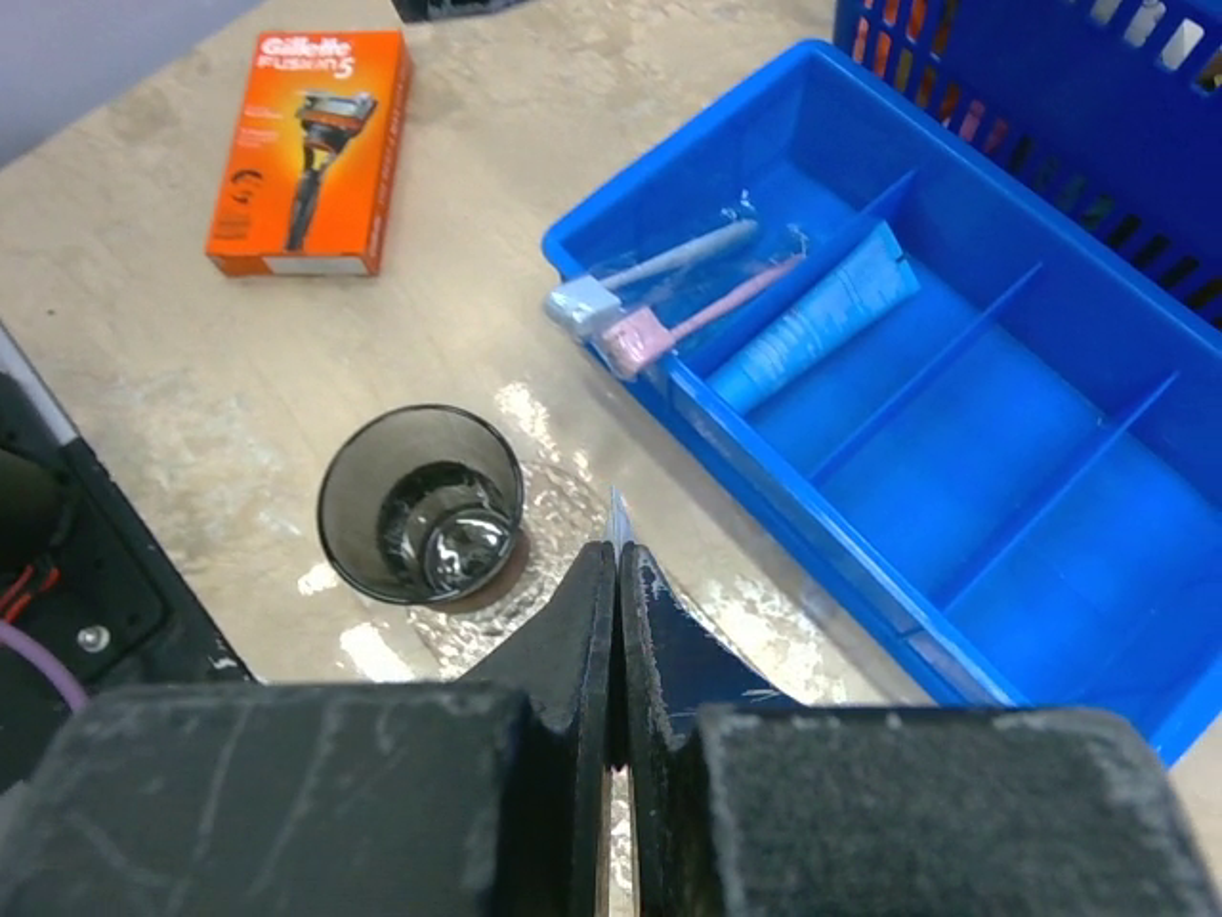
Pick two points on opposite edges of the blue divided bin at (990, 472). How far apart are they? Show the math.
Actual span ≈ 20.6 cm
Opposite edges: (798, 559), (1107, 250)
Apparent span = sqrt((1107 - 798)^2 + (559 - 250)^2) = 437 px
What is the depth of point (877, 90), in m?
0.388
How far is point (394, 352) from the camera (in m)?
0.445
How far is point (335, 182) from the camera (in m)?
0.460
